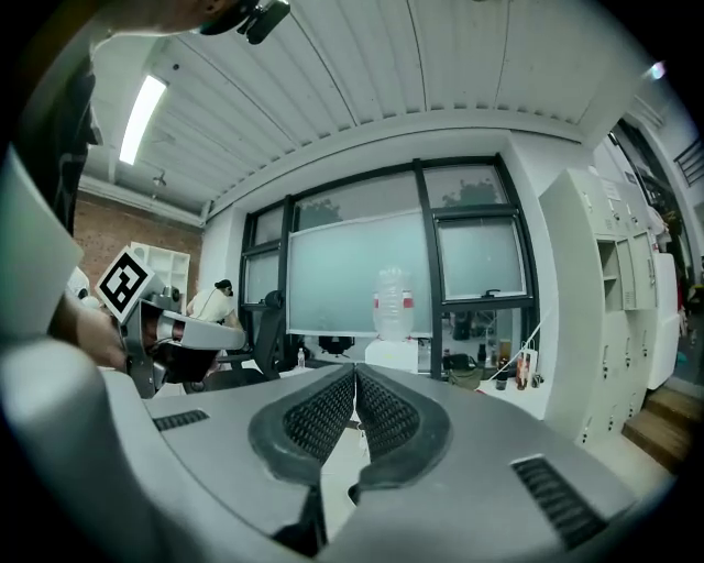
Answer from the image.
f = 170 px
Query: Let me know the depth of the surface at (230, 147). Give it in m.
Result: approximately 1.36 m
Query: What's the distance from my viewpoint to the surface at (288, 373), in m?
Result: approximately 1.56 m
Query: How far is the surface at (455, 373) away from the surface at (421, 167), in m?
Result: approximately 1.95 m
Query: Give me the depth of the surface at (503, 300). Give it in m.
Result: approximately 1.12 m
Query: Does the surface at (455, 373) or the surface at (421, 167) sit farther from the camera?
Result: the surface at (421, 167)
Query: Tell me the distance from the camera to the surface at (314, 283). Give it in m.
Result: approximately 1.84 m
